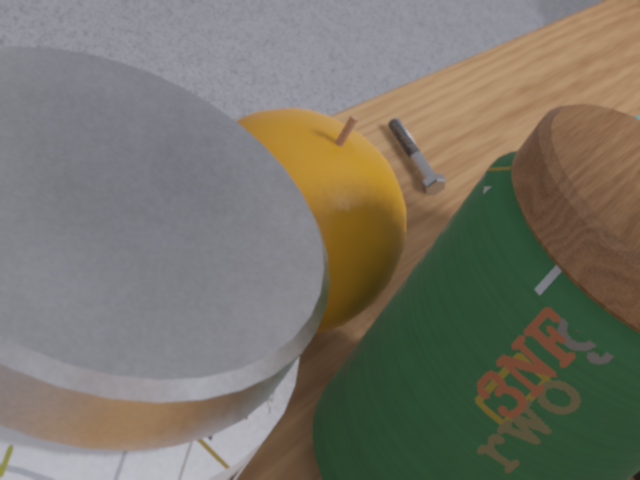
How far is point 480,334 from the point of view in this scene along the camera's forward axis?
21.3cm

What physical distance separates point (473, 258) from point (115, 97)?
96mm

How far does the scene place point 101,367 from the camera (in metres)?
0.115

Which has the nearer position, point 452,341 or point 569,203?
point 569,203

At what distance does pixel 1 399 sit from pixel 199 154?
2.15 inches

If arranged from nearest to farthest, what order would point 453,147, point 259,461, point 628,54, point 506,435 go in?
point 506,435, point 259,461, point 453,147, point 628,54

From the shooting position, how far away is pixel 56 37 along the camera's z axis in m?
1.715

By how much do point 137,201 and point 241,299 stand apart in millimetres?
22

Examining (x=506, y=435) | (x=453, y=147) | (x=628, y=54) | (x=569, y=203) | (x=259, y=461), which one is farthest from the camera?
(x=628, y=54)

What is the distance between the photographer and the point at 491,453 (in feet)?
0.726

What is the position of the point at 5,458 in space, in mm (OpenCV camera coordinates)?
(-40, 28, 121)

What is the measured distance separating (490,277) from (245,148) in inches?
2.94

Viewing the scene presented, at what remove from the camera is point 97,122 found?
0.485ft

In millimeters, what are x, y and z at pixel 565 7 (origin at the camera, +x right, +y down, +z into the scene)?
(813, -770, 3129)

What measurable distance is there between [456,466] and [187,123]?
0.379 ft

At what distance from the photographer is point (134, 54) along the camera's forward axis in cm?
179.0

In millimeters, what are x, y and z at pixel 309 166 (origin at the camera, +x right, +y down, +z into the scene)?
(-3, -20, 261)

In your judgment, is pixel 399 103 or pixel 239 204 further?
pixel 399 103

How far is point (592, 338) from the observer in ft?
0.648

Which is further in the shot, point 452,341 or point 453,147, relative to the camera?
point 453,147

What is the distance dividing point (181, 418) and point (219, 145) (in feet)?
0.173

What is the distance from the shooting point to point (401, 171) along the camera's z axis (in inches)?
16.00

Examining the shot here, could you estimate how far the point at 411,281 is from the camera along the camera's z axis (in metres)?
0.244
